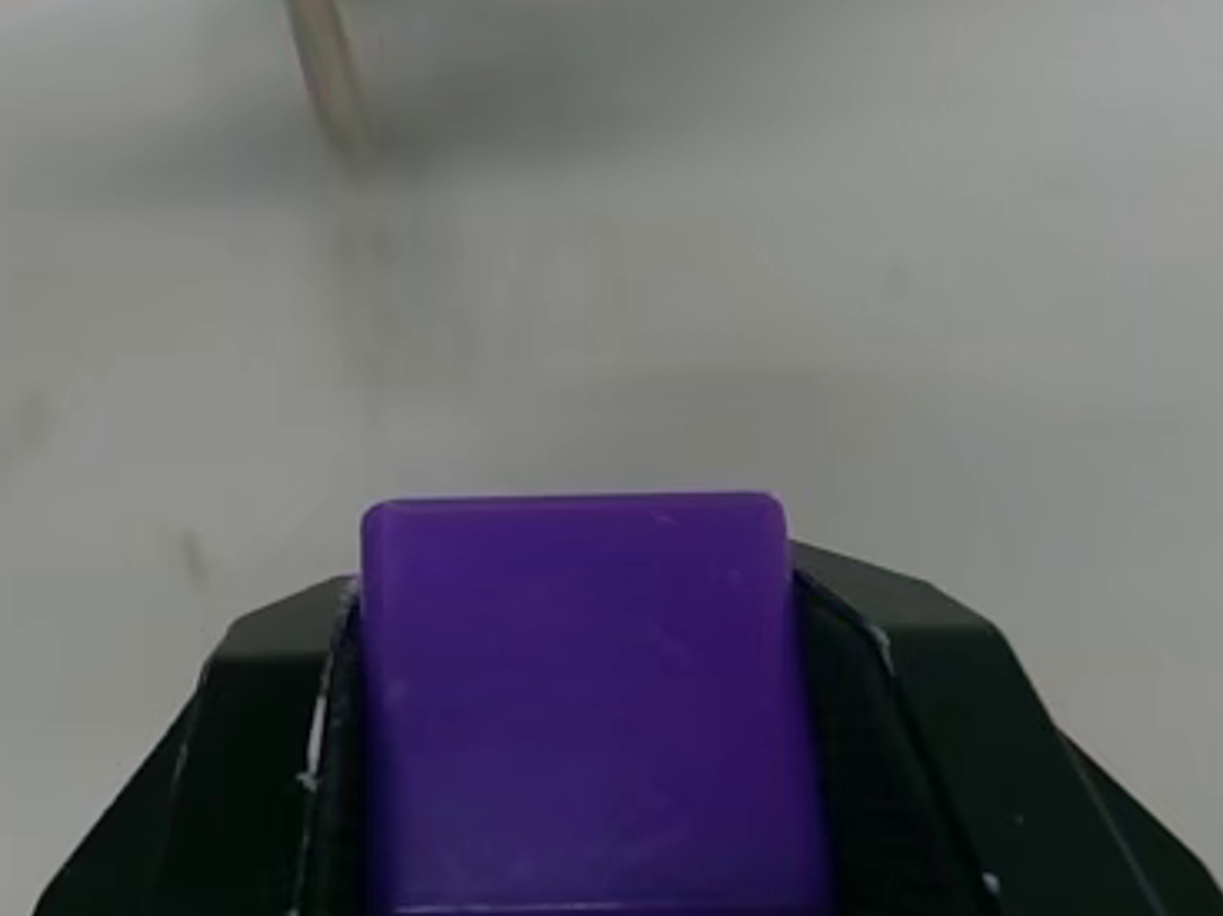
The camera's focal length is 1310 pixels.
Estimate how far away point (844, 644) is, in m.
0.08
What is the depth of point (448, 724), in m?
0.08
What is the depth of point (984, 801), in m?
0.06
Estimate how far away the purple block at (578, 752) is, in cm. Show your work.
Actual size ≈ 2.6 cm
Edges: (372, 760), (812, 743)
Size in the image = √((812 − 372)² + (760 − 743)²) = 440 px
Distance from the camera = focal length × actual size ÷ size in the image = 1310 × 2.6 ÷ 440 = 7.7 cm
